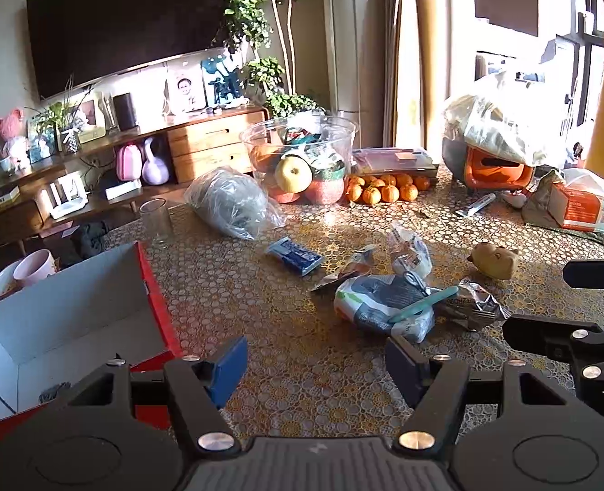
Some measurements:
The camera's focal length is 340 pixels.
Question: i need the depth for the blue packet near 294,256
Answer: about 20 in

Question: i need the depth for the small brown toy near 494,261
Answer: about 17 in

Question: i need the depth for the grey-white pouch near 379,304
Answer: about 15 in

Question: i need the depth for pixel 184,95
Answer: about 70 in

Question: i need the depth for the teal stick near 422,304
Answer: about 14 in

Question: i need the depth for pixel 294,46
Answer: about 65 in

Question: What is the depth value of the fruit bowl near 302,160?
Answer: about 24 in

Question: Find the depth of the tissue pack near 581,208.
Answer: about 20 in

